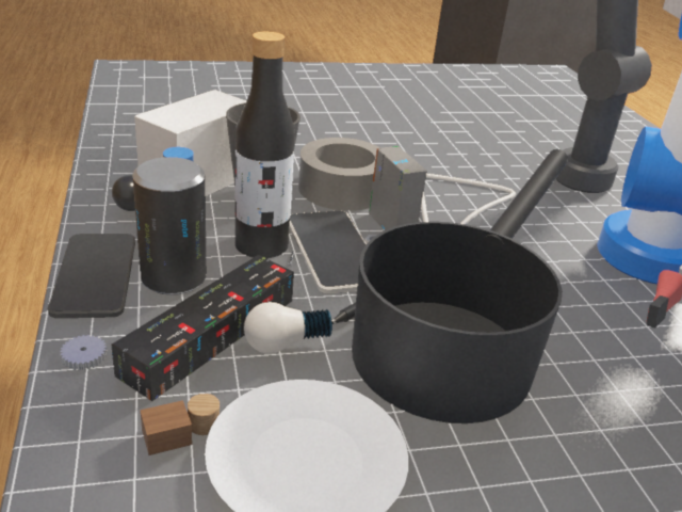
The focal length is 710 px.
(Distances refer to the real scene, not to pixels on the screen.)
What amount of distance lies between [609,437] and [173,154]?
0.477 m

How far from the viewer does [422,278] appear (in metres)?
0.702

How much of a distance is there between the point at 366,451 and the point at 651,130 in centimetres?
48.0

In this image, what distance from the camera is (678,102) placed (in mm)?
729

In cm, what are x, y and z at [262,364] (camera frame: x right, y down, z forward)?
(-6.9, 9.5, 62.3)

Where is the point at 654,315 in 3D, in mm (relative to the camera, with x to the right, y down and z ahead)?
(247, 47, 566)

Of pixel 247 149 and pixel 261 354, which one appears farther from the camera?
pixel 247 149

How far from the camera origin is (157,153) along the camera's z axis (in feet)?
2.705

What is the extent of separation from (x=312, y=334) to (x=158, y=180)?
0.644 feet

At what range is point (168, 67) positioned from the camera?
127.1cm

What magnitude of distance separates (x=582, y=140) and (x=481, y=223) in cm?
20.9

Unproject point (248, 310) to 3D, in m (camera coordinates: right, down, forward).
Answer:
(-0.084, 0.050, 0.643)

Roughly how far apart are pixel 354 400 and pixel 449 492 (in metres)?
0.103

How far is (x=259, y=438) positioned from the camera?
54.5cm

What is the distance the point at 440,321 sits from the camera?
27.29 inches

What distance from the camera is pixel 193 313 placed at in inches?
24.25

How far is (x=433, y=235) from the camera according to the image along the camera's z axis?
0.678 m

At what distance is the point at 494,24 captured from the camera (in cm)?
201.7

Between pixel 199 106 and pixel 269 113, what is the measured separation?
209 mm
